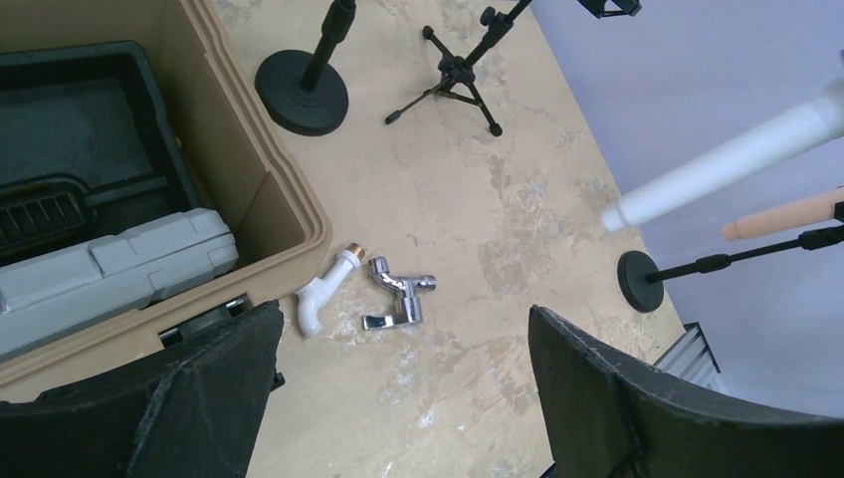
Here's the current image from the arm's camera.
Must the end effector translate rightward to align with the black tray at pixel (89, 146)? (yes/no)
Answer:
No.
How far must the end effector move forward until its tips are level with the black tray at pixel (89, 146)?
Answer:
8 inches.
